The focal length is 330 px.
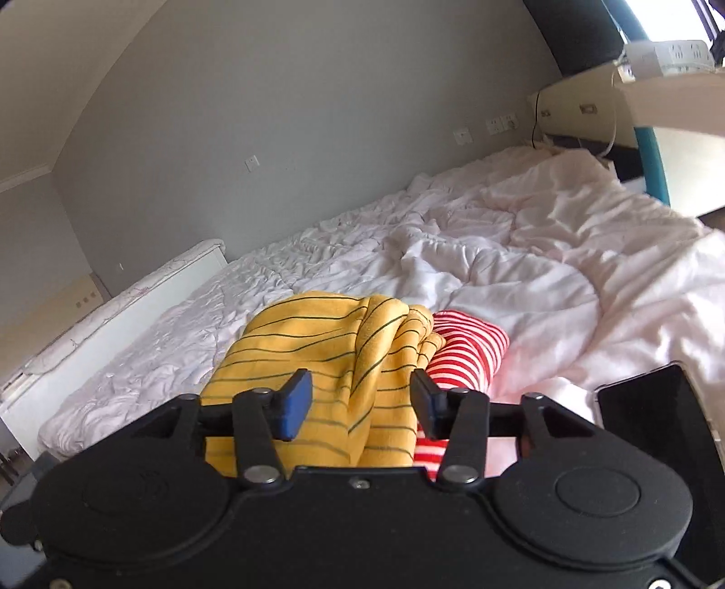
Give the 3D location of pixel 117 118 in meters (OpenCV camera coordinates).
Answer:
(-2.091, -1.506, 2.042)

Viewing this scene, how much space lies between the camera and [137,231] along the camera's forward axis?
254.2cm

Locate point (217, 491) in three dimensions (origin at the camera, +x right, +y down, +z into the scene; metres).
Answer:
(-0.025, 0.035, 0.047)

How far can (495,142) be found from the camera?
1.517 m

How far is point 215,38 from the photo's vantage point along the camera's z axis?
1607 mm

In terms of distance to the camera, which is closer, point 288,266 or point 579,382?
point 579,382

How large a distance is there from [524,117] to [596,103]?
37.39 inches

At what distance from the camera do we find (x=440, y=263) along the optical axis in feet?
1.762

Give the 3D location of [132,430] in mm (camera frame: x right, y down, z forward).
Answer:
(-56, 34, 64)

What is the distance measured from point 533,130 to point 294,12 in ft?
5.041

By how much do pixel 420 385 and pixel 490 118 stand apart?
1774 millimetres

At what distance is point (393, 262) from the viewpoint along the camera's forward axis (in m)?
0.744

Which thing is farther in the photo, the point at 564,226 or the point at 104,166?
the point at 104,166

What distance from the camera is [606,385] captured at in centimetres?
18.2

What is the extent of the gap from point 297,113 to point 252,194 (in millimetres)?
633

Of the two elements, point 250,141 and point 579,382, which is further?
point 250,141

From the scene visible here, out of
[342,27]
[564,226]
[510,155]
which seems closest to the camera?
[564,226]

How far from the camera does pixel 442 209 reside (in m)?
0.915

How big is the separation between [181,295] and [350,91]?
1.574m

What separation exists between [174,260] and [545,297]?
2.198 meters

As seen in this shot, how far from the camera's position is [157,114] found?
77.44 inches

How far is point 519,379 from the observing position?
9.43 inches

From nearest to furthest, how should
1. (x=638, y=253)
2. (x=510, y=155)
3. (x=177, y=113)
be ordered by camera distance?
(x=638, y=253)
(x=510, y=155)
(x=177, y=113)
